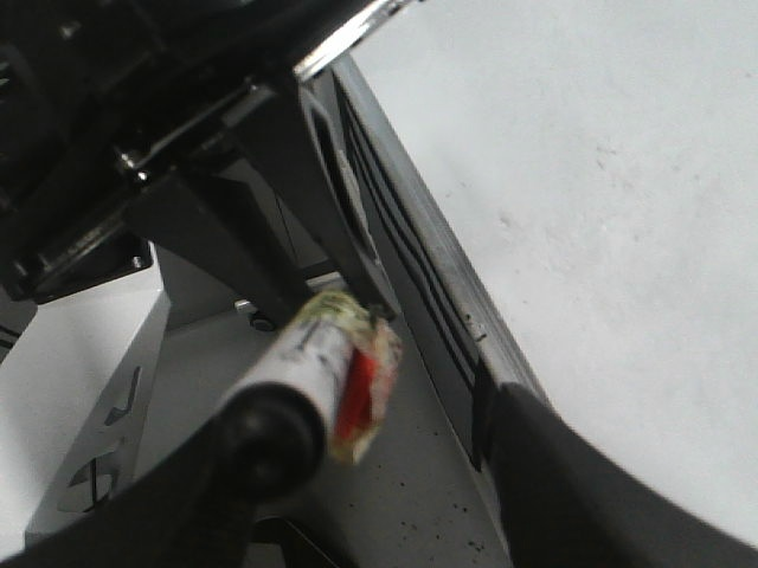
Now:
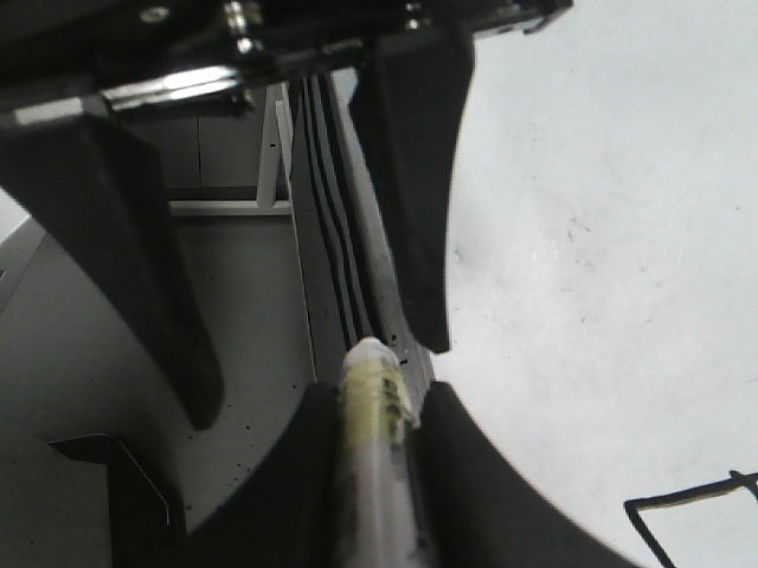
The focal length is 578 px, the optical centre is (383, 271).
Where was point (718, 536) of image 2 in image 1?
out of view
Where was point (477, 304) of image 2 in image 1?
[534, 261]
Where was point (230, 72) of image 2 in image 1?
moved
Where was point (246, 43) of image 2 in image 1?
moved
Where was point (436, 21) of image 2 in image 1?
moved
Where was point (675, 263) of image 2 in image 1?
[708, 150]
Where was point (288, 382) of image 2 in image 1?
[428, 429]
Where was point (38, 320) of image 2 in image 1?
[194, 429]
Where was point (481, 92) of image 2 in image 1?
[483, 73]
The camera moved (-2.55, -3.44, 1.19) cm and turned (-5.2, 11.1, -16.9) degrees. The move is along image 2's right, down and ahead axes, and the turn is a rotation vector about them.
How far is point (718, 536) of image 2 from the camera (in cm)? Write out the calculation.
Same point in image 1: out of view, so can't triangulate
Estimated depth ≈ 20.9 cm
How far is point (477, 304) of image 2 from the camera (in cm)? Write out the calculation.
Same point in image 1: (534, 261)
Lens distortion: small
Corrected for the turn = (534, 261) rotated by (5.2, -11.1, 16.9) degrees = (425, 237)
Parallax in y = 237 - 304 = -67 px
Pixels from centre = 237 - 271 = -34 px
Depth = (focal length · move down - pixels from centre · move ahead) / parallax = (578 · (-3.44) - (-34) · 1.19) / (-67) = (-1988.32 - (-40.46)) / (-67) = -1947.86 / (-67) = 29.1 cm
